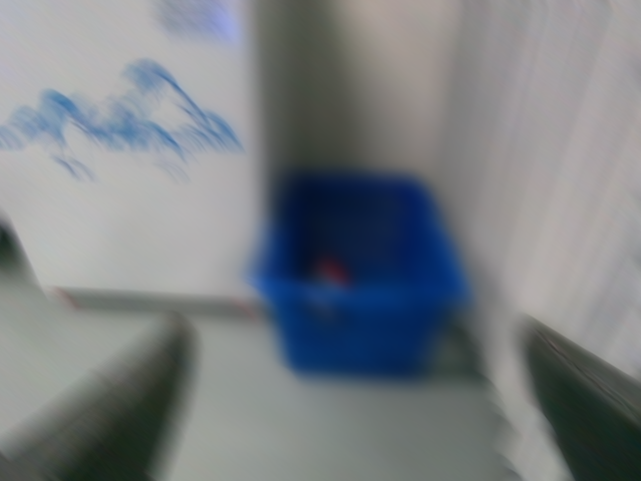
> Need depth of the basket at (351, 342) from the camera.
About 728 mm from the camera.
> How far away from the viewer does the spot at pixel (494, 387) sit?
It's about 730 mm away.
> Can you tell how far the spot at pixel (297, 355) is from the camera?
I'd say 758 mm.
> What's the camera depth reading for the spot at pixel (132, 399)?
About 74 mm from the camera.
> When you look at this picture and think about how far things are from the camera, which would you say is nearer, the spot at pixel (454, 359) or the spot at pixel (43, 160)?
The spot at pixel (43, 160) is nearer the lens.
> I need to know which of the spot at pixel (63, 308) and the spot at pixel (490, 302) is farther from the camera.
the spot at pixel (63, 308)
